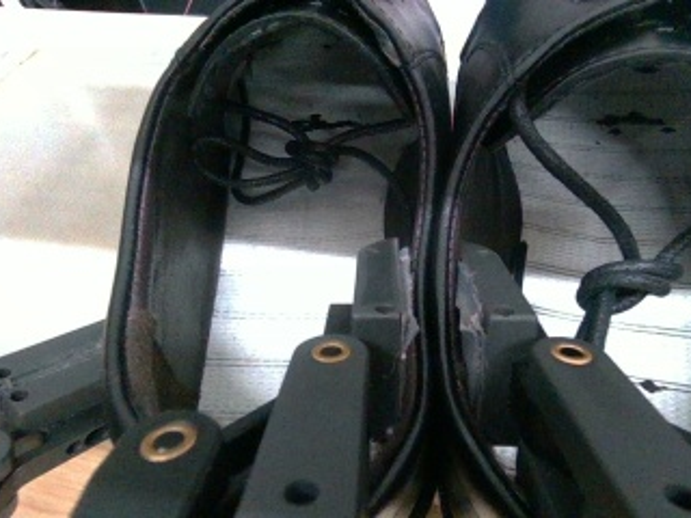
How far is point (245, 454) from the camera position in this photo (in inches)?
2.68

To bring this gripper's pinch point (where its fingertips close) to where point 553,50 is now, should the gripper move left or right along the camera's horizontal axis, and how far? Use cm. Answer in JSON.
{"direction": "right", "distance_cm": 2.6}

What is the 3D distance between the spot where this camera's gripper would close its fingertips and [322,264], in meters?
0.102

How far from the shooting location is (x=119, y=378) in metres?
0.094

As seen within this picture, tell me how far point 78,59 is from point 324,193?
25.0 cm

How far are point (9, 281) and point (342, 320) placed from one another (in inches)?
8.35

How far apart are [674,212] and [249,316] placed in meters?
0.191

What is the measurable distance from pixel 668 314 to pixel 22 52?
44.9 cm

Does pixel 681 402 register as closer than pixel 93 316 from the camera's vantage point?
Yes

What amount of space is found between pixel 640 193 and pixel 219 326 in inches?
7.66

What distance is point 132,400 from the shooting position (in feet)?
0.307

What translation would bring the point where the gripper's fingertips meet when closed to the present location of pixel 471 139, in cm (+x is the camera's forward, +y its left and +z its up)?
(-1.3, -1.1, 3.4)

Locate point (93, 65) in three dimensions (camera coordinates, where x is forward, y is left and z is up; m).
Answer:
(0.344, 0.178, 0.138)

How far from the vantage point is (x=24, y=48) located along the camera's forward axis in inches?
14.40

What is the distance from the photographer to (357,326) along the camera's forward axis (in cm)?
8.1

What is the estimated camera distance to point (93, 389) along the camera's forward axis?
105 mm

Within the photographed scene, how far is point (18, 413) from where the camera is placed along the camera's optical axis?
0.364 feet

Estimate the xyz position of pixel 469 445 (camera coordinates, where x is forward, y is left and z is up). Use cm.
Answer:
(7.4, -2.0, -3.0)

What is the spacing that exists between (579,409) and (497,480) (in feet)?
0.059

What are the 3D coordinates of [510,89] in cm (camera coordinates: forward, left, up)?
(9.7, -3.5, 3.6)

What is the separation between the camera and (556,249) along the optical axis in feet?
0.657

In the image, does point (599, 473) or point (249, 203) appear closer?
point (599, 473)

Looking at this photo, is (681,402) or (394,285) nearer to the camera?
(394,285)

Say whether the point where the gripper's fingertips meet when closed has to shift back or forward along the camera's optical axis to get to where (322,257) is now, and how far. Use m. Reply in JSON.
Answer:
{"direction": "forward", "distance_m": 0.100}

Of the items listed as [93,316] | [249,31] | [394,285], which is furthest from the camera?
[93,316]

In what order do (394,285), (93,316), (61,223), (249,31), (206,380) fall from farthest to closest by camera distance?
(61,223) > (93,316) > (206,380) > (249,31) > (394,285)

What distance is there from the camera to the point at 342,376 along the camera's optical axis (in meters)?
0.068
